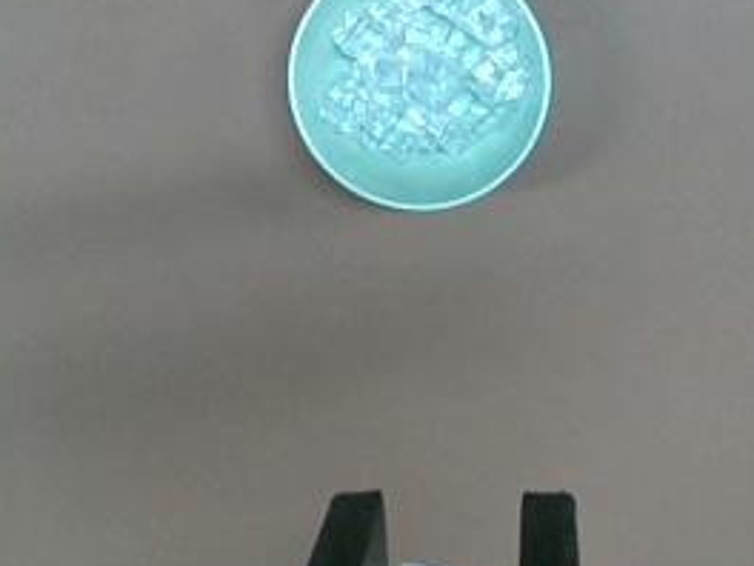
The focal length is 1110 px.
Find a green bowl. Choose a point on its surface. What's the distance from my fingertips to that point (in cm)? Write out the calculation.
Where the fingertips would meet: pixel (450, 553), depth ≈ 16.4 cm
Green bowl: pixel (398, 181), depth ≈ 59.6 cm
Ahead = object depth − fingertip depth = 59.6 − 16.4 = 43.2 cm
Right of the fingertips ≈ -5.7 cm
Down from the fingertips ≈ -4.3 cm
Total distance = √(ahead² + right² + down²) = √(43.2² + (-5.7)² + (-4.3)²) = 43.8 cm
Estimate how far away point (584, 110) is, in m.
0.623
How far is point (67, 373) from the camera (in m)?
0.645
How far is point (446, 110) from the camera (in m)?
0.595
